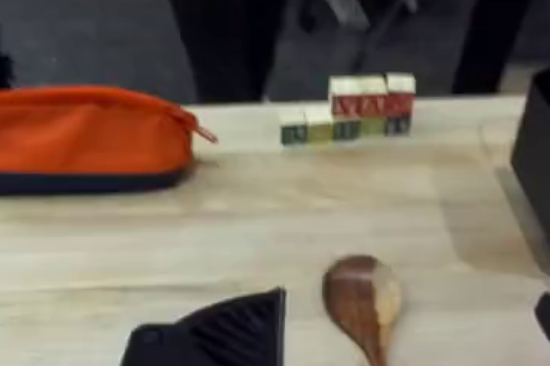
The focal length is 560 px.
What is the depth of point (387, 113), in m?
0.623
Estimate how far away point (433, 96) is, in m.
2.104
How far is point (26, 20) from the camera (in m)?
2.517
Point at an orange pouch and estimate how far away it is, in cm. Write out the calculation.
Location: (73, 136)
Edge pixels: (81, 86), (86, 192)
Size in the image = √((86 - 81)² + (192 - 86)²) = 106 px
Physical size ≈ 10.6 cm
Depth = focal length · physical size / size in the image = 560 · 10.6 / 106 = 56.0 cm
